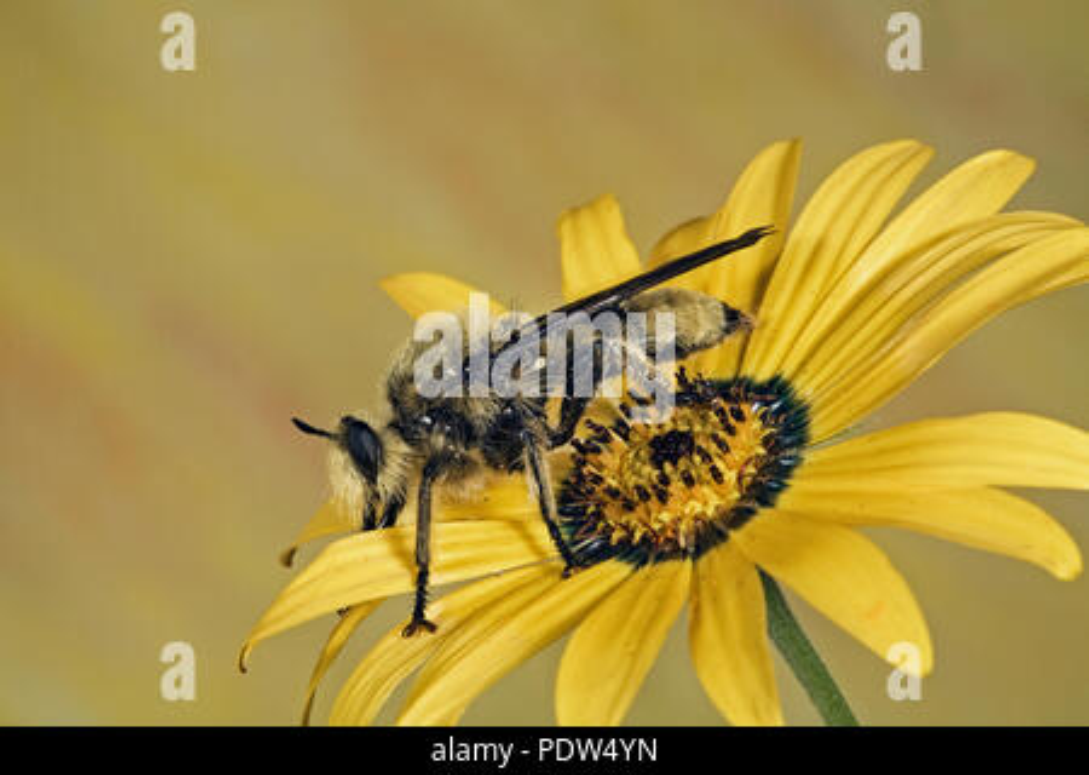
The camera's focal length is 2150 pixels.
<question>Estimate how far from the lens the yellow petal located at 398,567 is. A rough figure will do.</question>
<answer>Somewhere near 9cm.</answer>
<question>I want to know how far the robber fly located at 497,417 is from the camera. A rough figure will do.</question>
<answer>Roughly 9cm from the viewpoint.</answer>
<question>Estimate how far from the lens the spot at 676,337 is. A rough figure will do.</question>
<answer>Close to 9cm.</answer>
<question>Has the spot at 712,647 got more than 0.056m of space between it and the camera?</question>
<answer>yes</answer>
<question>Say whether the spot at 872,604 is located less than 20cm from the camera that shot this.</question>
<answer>yes</answer>
